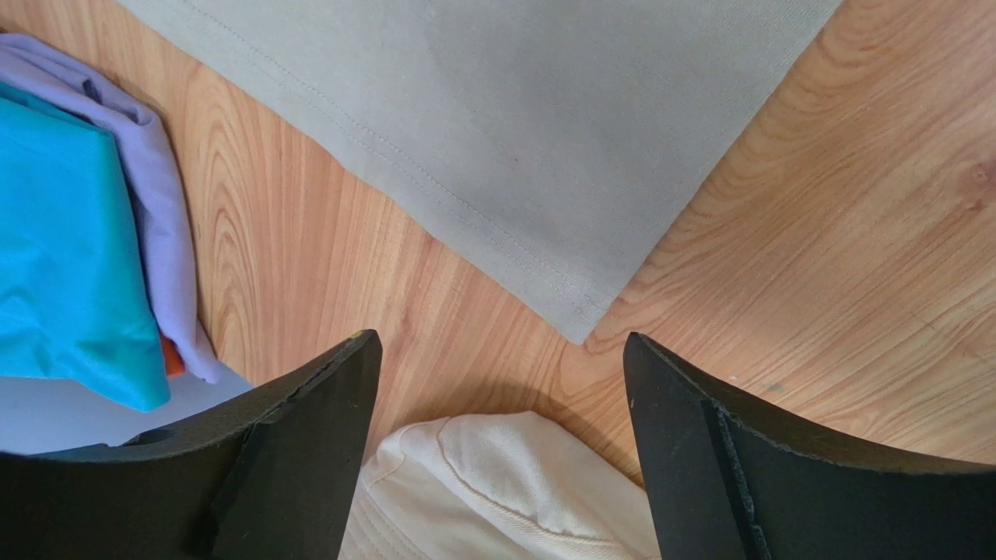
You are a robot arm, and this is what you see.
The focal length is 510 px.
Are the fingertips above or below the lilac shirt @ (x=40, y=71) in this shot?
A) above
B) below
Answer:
B
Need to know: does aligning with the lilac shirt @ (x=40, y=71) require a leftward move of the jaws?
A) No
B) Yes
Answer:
B
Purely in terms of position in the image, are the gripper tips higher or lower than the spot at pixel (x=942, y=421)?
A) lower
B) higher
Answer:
B
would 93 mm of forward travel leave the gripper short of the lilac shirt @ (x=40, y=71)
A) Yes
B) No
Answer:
A
